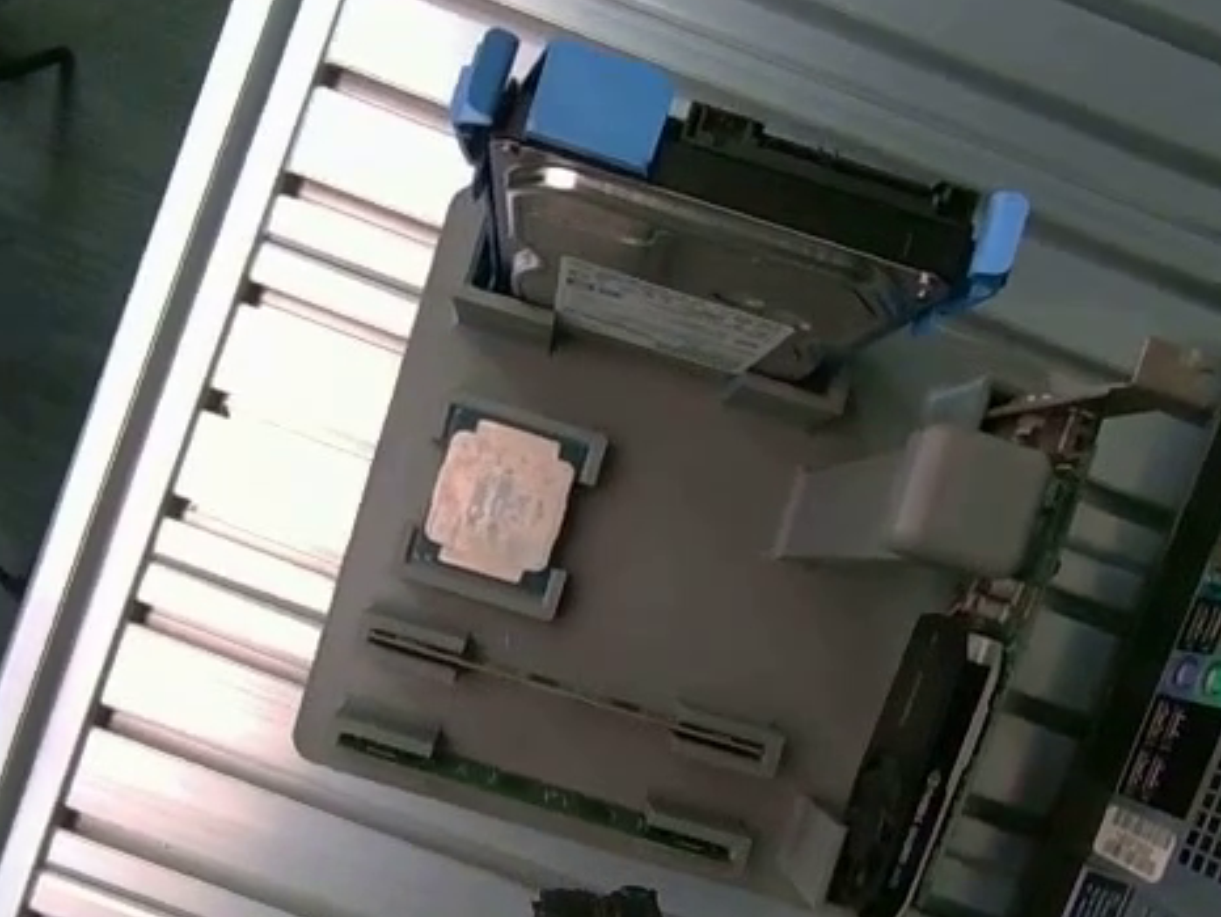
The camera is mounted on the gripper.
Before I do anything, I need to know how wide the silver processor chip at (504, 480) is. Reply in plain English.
To fit around the silver processor chip at (504, 480), the fingers should spread 4.3 cm.
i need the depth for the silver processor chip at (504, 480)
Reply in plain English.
The range from the camera to the silver processor chip at (504, 480) is 34.3 cm.
